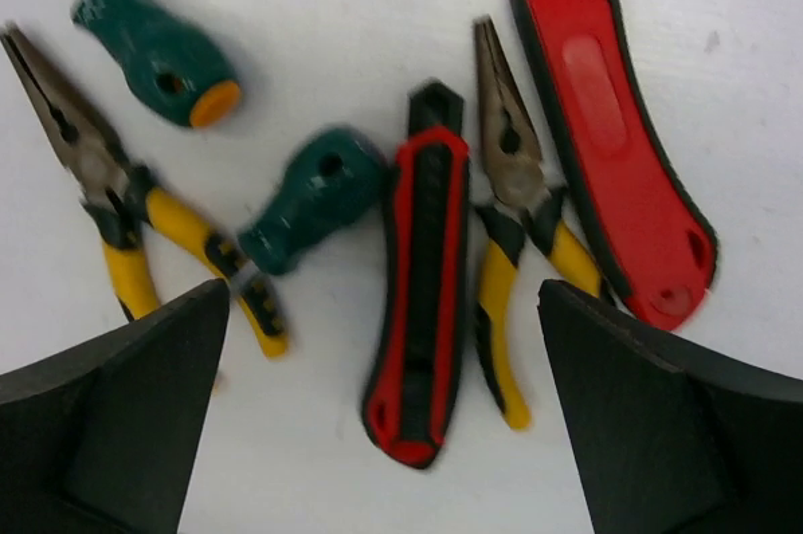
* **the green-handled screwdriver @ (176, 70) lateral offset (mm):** 67 to the left
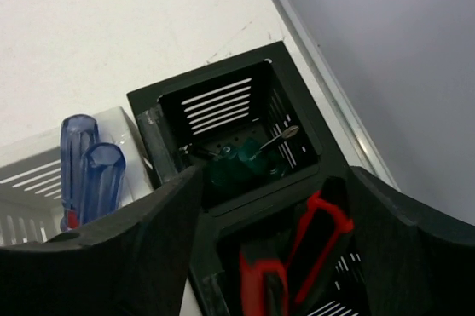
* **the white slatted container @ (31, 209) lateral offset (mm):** 171 to the left
